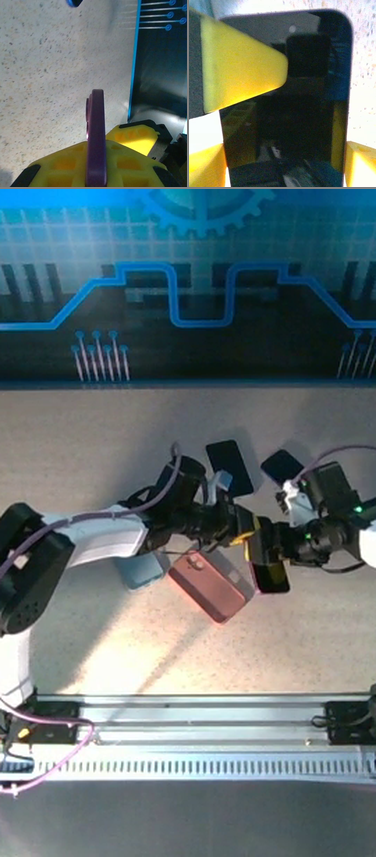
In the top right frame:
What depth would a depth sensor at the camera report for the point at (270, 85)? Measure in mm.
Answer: around 72 mm
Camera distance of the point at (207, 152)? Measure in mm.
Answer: around 79 mm
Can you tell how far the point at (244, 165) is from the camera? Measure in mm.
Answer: around 89 mm
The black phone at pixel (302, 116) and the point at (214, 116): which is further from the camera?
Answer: the point at (214, 116)
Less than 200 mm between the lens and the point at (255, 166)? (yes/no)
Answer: yes
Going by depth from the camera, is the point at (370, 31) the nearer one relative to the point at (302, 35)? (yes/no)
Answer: no
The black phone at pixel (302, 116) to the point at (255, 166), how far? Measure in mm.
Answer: around 42 mm
